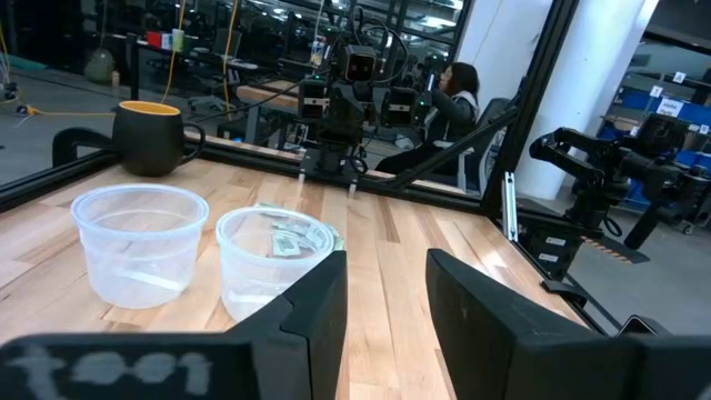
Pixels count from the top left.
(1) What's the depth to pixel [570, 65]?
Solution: 295.5 cm
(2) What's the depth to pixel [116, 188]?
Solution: 32.6 cm
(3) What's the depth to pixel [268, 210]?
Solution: 35.8 cm
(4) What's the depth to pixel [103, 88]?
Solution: 404.7 cm
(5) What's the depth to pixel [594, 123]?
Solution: 332.2 cm
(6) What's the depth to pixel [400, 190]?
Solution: 75.6 cm
